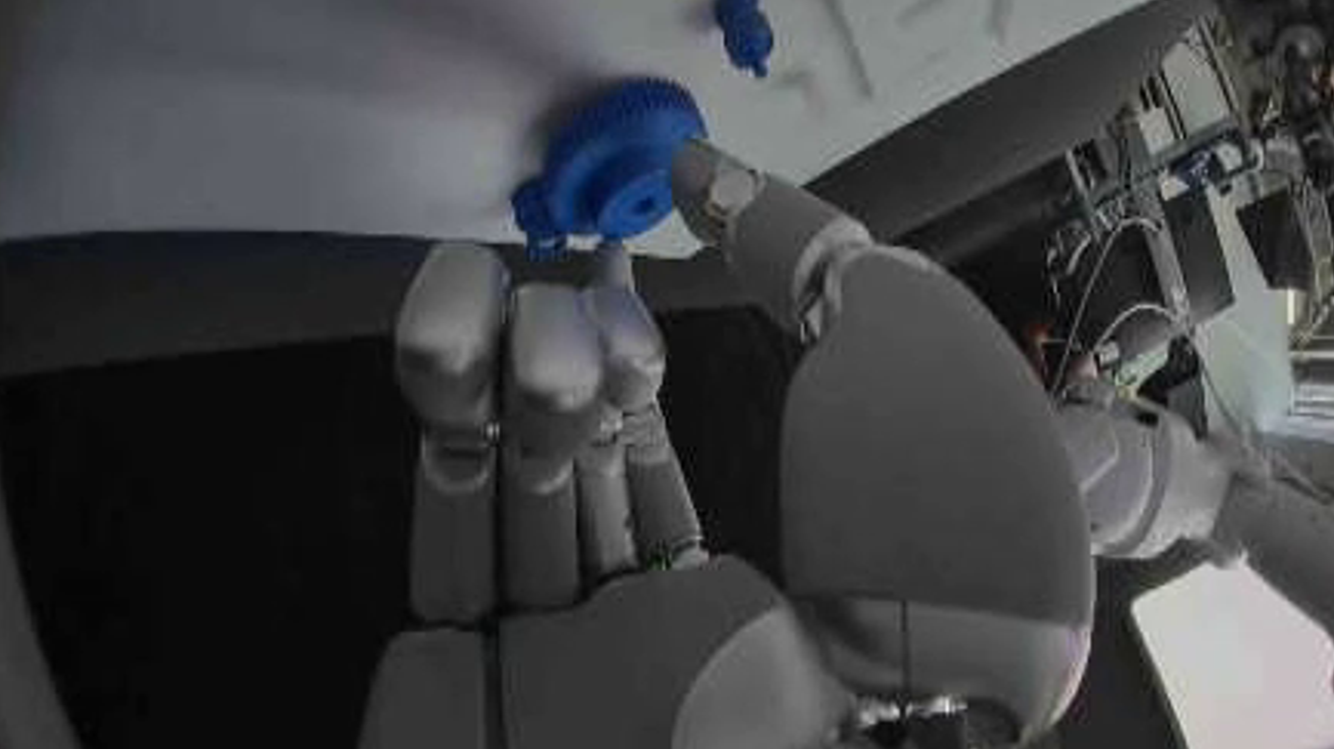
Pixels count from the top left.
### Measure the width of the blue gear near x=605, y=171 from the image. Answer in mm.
45 mm

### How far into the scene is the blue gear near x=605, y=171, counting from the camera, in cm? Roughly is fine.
13 cm

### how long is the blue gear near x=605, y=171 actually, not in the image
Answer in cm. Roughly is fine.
8 cm

